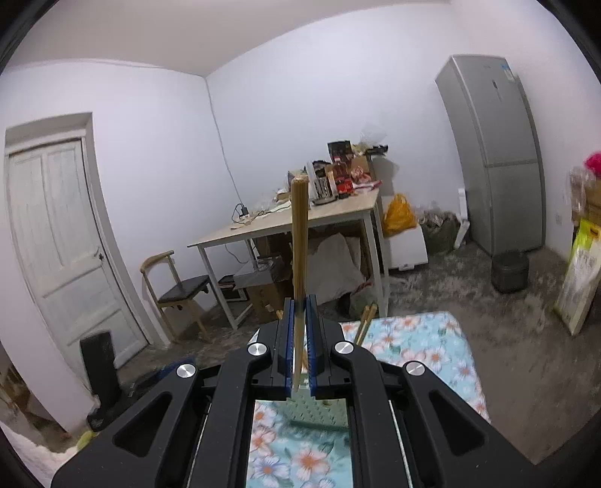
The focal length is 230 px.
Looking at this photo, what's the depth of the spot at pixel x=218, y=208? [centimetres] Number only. 241.1
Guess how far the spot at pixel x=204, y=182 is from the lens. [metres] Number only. 2.244
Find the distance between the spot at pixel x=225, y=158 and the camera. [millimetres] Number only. 2583
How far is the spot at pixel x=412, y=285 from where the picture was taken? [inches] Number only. 59.5
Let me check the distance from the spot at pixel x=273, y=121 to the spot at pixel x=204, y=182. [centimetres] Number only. 99.8
